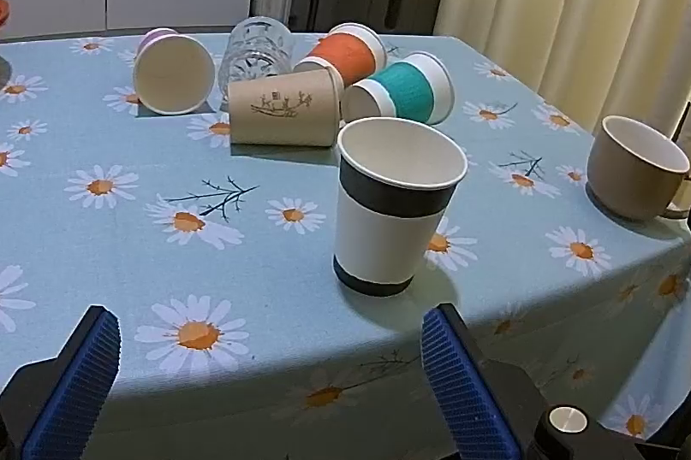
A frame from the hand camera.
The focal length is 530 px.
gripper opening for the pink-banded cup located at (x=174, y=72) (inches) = 3.1
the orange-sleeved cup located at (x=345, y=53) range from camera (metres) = 0.511
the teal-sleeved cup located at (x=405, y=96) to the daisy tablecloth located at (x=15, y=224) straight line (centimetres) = 33.9
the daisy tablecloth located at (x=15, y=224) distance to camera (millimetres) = 334
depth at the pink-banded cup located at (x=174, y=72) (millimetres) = 467
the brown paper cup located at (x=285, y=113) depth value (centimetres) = 42.2
